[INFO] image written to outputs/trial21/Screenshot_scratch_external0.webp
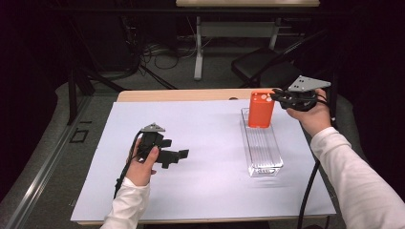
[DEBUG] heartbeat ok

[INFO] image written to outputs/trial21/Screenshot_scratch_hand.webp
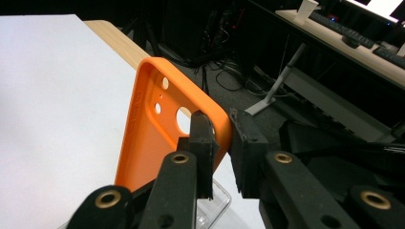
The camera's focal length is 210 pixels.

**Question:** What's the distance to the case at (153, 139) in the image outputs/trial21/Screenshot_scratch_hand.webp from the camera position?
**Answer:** roughly 131 mm

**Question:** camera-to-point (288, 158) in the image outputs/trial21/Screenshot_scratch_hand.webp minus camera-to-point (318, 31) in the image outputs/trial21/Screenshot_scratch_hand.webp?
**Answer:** roughly -952 mm

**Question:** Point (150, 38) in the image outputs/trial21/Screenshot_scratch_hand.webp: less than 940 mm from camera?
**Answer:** no

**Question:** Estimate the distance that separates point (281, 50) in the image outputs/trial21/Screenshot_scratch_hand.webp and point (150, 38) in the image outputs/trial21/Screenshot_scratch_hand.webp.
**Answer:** roughly 1036 mm

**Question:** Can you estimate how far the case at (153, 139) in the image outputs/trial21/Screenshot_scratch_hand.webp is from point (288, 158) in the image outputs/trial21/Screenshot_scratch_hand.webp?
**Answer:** roughly 86 mm

